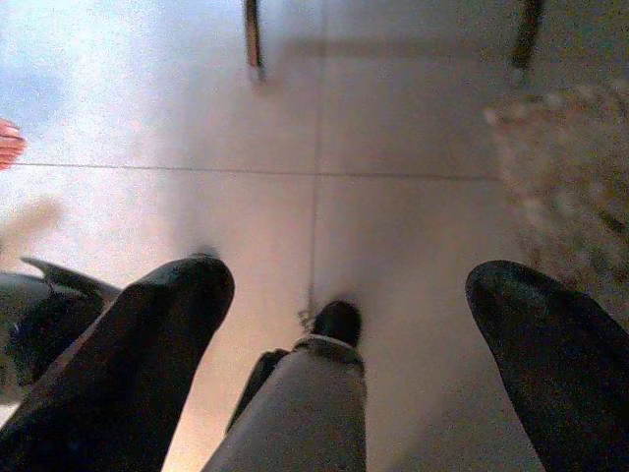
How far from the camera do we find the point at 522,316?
80mm

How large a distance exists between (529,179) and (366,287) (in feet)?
0.994

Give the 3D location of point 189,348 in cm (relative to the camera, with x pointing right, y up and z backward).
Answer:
(-2.5, -2.4, -8.0)

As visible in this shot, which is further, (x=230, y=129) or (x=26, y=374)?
(x=230, y=129)

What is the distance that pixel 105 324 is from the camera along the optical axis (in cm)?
6.6

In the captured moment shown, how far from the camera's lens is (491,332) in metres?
0.093

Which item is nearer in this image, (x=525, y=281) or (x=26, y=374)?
(x=525, y=281)

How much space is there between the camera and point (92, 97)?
0.661m

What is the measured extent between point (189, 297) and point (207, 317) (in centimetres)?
1.2

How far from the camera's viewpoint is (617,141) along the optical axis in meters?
0.605

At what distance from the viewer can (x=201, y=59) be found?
647 millimetres

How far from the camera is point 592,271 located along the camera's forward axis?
594 mm

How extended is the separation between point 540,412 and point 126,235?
0.661m

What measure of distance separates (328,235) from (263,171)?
144 millimetres

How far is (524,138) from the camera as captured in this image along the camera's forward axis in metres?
0.615

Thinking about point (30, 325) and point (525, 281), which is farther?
point (30, 325)

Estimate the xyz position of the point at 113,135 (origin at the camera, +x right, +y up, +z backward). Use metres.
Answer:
(-0.332, 0.158, -0.652)

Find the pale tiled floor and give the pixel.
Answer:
(393, 129)
